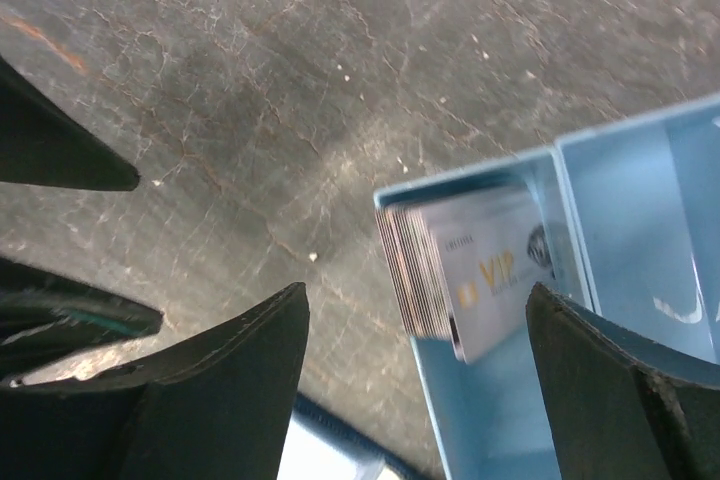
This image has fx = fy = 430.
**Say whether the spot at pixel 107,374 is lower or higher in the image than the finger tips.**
Lower

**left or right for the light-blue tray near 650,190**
Right

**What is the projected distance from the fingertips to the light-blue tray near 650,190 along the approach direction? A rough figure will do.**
9 cm

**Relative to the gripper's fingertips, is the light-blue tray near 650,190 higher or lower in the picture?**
Higher

